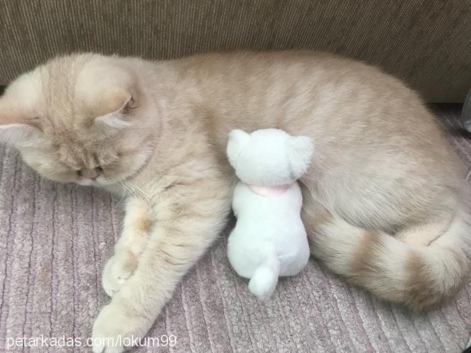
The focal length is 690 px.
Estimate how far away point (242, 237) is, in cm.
58.9
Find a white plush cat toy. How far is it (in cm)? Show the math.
Position in the image: (267, 206)
Endpoints: (266, 298), (270, 128)
Size in the image = sqrt((270 - 266)**2 + (298 - 128)**2) = 170 px
Actual size ~ 14.5 cm
Depth = focal length * actual size / size in the image = 690 * 14.5 / 170 = 58.9 cm
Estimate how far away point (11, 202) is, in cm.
65.2
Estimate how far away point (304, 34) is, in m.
0.692
